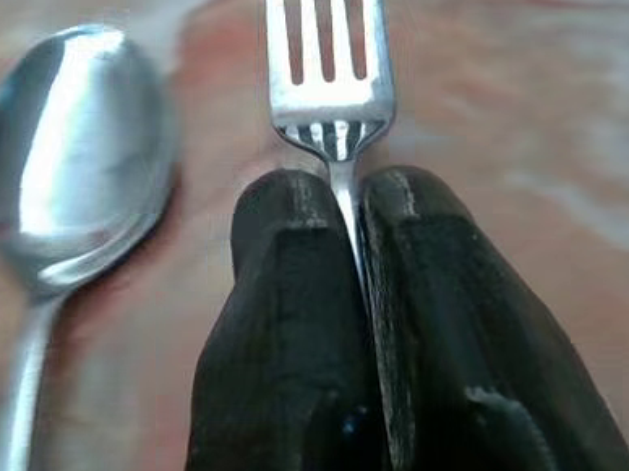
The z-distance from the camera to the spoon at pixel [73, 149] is 11.6 cm.
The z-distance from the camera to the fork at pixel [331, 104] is 13.2 cm.
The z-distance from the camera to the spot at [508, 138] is 14.5 cm.
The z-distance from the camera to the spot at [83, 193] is 11.5 cm.
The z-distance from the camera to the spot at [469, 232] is 7.9 cm.
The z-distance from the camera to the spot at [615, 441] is 6.6 cm.
